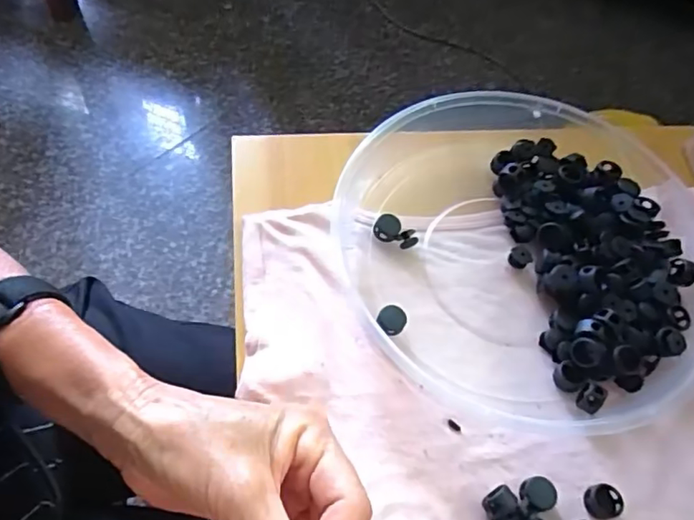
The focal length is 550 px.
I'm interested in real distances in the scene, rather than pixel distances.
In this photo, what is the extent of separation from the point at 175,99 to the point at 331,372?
942 millimetres

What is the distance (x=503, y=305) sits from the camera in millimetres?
361

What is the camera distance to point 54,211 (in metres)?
0.95

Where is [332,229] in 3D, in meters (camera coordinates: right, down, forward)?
(-0.011, -0.020, 0.370)

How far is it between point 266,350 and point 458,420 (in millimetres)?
118

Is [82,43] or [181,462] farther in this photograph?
[82,43]

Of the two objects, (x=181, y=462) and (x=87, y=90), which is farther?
(x=87, y=90)

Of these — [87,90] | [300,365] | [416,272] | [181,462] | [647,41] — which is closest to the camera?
[181,462]

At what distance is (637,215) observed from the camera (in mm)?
380

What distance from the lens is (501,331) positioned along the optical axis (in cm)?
35.2

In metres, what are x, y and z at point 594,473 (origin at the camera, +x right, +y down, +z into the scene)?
(0.136, 0.119, 0.313)

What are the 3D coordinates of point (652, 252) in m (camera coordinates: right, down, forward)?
(0.190, -0.004, 0.363)

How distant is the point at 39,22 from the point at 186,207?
583 millimetres

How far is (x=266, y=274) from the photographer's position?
349 millimetres

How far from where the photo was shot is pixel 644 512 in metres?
0.30

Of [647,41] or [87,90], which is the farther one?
[647,41]

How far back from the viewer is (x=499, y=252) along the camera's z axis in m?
0.38

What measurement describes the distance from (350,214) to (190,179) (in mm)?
727

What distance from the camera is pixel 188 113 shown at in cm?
109.4

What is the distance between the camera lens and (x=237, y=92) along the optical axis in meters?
1.13

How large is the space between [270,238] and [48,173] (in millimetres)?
815

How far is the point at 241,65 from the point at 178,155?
0.25 metres

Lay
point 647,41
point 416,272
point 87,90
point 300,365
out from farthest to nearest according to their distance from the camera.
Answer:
point 647,41 → point 87,90 → point 416,272 → point 300,365
